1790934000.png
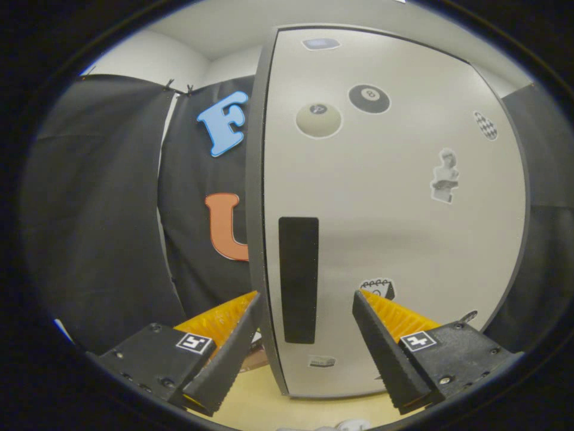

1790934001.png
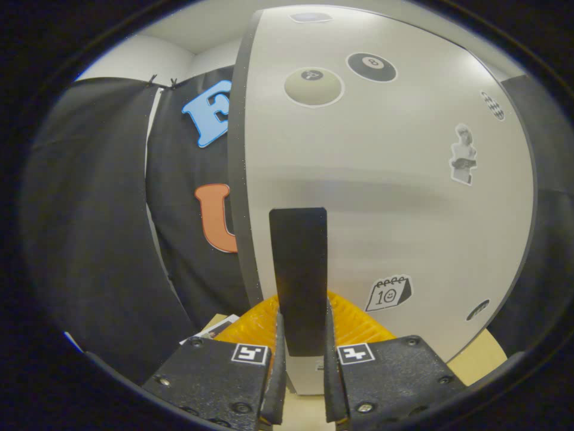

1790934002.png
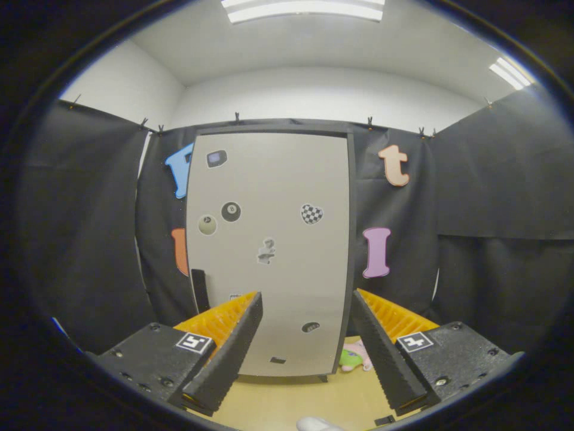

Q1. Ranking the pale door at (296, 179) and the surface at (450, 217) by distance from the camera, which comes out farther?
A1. The surface at (450, 217).

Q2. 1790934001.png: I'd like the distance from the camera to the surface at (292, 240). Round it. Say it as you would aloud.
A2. Eleven centimetres.

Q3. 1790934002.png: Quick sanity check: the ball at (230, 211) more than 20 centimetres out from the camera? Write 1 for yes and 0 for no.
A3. 1

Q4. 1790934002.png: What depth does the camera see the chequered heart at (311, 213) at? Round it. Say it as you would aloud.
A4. Forty centimetres.

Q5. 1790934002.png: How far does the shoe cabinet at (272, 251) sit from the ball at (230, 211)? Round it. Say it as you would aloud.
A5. Thirteen centimetres.

